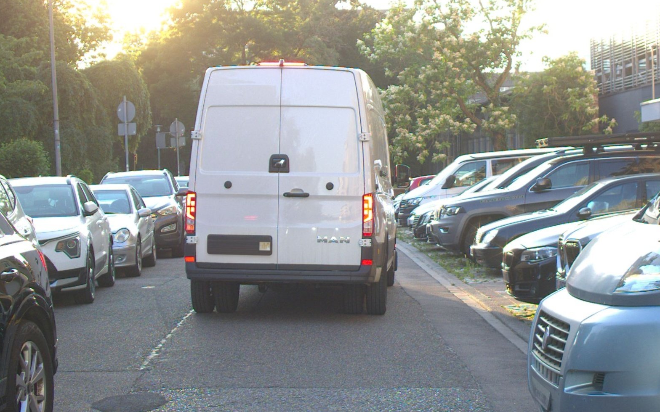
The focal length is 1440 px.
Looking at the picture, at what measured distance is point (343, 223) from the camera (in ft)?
46.3

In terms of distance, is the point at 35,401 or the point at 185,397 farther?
the point at 185,397

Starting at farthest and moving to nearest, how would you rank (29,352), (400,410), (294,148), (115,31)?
1. (115,31)
2. (294,148)
3. (400,410)
4. (29,352)

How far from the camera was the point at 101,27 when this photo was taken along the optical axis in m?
74.3

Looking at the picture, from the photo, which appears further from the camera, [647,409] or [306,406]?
[306,406]

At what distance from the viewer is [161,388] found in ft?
33.7

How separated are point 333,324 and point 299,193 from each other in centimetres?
136

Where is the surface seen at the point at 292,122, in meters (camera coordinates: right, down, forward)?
(-0.37, -0.82, 14.22)

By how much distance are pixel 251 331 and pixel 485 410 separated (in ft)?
15.7

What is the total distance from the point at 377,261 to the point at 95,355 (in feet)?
10.7

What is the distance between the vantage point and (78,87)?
48.3 meters

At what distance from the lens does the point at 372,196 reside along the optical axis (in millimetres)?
14188

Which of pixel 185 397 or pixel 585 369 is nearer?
pixel 585 369

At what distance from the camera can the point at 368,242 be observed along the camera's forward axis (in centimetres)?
1416

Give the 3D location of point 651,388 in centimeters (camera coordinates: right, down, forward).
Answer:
(140, 79, 628)

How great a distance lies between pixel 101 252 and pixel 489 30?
168ft

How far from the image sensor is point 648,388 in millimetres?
6256

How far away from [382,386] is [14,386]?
3.72 metres

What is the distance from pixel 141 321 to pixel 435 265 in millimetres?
10641

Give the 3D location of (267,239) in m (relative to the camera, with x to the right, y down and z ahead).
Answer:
(-0.61, 0.32, 14.20)

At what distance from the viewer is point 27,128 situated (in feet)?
153

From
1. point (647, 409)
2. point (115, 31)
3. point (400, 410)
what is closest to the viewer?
point (647, 409)

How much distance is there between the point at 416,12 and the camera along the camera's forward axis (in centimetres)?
6953
